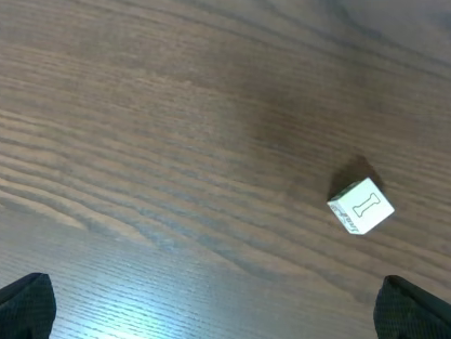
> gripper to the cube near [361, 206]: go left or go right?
It's right for the cube near [361, 206].
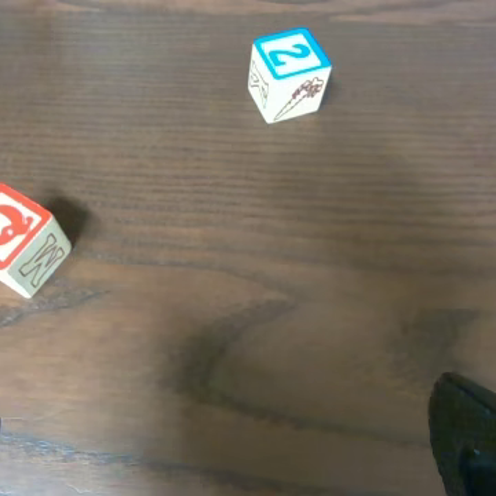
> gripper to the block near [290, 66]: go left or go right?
It's right for the block near [290, 66].
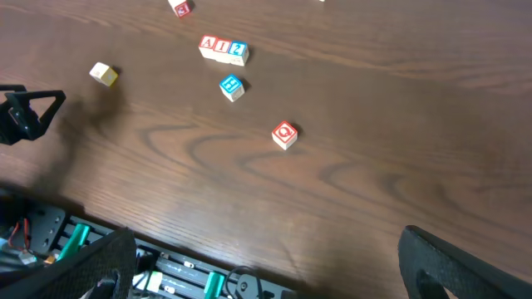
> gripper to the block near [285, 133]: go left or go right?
It's right for the block near [285, 133].
